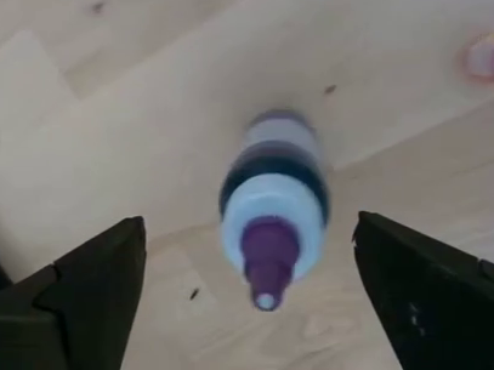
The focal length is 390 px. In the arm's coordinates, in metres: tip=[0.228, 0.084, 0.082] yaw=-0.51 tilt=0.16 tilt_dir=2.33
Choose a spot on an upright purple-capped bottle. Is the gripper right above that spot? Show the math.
Upright purple-capped bottle: at (271, 218)
Going straight down, the gripper lands at: (249, 210)
Offset right in the picture ≈ 0.006 m
Offset up in the picture ≈ -0.001 m
Picture right, in the arm's axes = (cos(yaw), sin(yaw)) = (cos(-0.51), sin(-0.51)) = (0.873, -0.488)
Picture up, in the arm's axes = (-sin(yaw), cos(yaw)) = (0.488, 0.873)
Move = offset right * picture right + offset up * picture up = 0.006 * (0.873, -0.488) + (-0.001) * (0.488, 0.873) = (0.005, -0.004) m
Goal = tip + move = (0.228, 0.084) + (0.005, -0.004) = (0.233, 0.080) m
Length of the move = sqrt(0.005^2 + (-0.004)^2) = 0.006 m
Lined up (within 0.02 m)? 0.006 < 0.02, so yes
